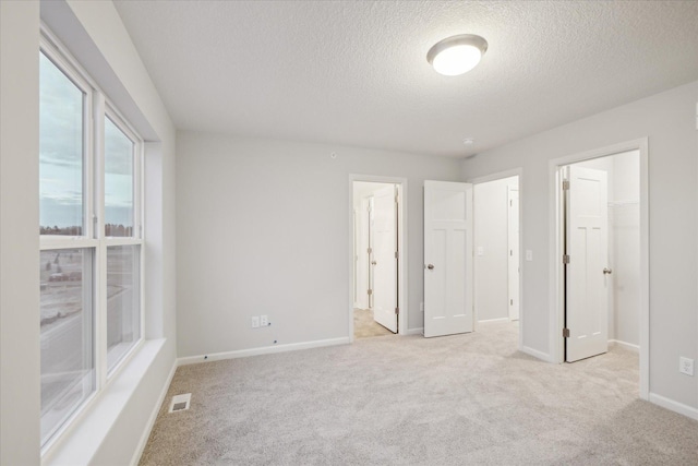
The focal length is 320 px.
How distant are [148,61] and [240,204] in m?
1.72

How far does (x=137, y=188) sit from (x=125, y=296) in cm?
85

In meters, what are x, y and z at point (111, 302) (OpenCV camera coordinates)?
(-1.46, 0.43, 1.95)

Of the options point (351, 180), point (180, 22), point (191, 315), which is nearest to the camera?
point (180, 22)

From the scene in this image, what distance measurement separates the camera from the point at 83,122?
158 centimetres

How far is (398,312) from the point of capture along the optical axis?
173 inches

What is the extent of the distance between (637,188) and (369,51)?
384 centimetres

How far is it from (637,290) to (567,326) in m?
1.19

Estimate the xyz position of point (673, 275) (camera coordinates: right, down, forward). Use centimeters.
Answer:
(250, 33, 244)

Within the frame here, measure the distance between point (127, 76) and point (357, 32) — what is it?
4.25 feet

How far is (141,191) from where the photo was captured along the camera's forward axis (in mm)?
2514

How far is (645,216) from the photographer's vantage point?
2.59 m

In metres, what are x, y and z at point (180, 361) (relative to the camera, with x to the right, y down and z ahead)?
(-1.78, 1.36, 3.35)

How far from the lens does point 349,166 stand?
405 centimetres

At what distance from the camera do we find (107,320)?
6.04 feet

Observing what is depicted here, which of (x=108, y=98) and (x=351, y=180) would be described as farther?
(x=351, y=180)

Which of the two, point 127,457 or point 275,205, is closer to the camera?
point 127,457

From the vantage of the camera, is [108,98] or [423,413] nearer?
[108,98]

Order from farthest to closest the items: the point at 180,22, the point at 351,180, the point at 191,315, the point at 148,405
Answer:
the point at 351,180
the point at 191,315
the point at 148,405
the point at 180,22

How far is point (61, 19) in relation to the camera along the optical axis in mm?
1169

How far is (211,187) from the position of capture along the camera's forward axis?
11.4 ft

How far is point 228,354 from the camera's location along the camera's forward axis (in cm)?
350

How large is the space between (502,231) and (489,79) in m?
3.23
